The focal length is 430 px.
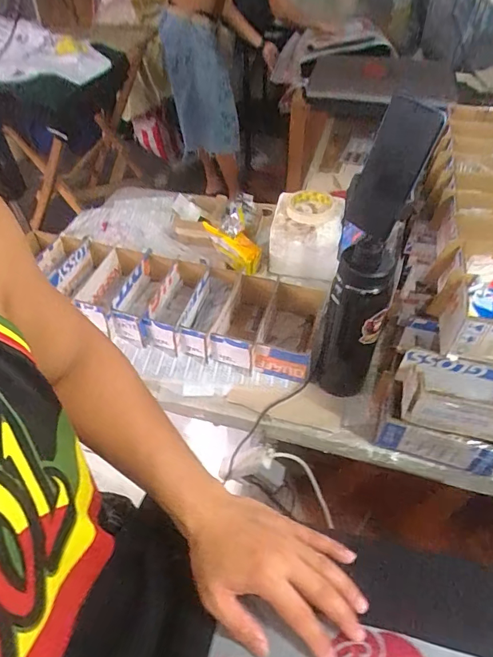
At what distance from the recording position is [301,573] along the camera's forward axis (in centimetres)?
38.0

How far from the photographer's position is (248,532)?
0.39 meters

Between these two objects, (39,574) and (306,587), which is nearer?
(39,574)

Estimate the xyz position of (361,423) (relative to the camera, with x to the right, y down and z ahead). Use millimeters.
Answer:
(177, 146, 661)

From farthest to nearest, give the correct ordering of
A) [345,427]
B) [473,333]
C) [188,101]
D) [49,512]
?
[188,101] > [345,427] > [473,333] > [49,512]

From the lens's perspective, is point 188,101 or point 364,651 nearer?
point 364,651

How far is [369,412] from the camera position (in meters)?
0.68

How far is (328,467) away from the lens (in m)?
1.36

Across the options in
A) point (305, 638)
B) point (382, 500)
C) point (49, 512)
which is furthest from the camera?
point (382, 500)

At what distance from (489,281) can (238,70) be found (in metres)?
2.50

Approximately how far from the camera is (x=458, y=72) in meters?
1.94

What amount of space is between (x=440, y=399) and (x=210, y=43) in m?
1.89

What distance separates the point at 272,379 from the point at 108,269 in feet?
1.35

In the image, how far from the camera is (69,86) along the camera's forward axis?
157.0cm

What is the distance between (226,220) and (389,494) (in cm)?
94.6

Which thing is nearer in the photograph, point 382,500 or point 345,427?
point 345,427

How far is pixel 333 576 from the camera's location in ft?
1.26

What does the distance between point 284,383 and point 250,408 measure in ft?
0.27

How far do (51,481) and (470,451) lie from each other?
525 millimetres

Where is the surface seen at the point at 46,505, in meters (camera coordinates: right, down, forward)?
(-0.110, 0.098, 0.238)

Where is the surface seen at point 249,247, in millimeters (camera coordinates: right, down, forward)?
(5, -165, 880)

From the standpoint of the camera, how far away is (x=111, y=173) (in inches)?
101.53

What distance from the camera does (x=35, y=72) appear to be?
5.227ft
